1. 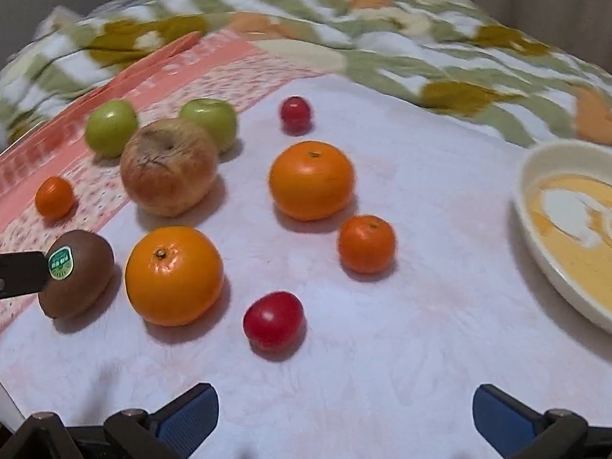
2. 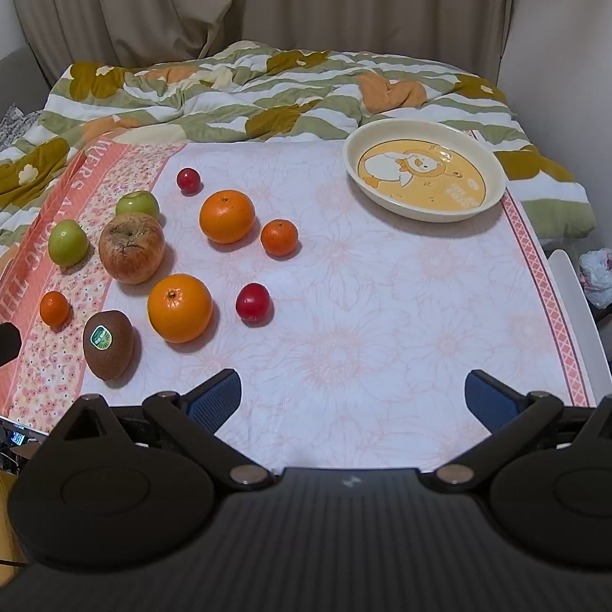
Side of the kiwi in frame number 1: left.
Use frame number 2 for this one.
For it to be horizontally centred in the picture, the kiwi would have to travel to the right.
